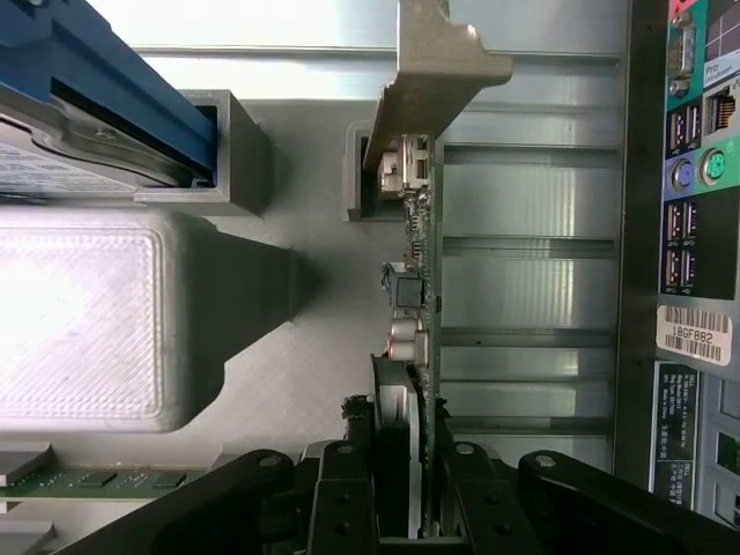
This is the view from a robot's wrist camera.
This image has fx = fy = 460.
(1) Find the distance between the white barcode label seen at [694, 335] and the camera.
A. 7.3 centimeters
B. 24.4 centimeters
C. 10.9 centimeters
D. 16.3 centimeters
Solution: D. 16.3 centimeters
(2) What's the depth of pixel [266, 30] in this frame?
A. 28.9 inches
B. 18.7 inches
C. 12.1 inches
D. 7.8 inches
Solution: D. 7.8 inches
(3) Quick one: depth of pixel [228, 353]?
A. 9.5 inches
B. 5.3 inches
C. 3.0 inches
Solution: C. 3.0 inches
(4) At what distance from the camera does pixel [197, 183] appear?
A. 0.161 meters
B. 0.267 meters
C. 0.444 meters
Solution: A. 0.161 meters
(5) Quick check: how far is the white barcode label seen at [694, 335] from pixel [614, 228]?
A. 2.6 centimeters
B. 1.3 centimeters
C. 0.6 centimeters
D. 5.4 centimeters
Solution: D. 5.4 centimeters
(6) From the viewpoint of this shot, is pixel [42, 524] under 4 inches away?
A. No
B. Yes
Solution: A. No
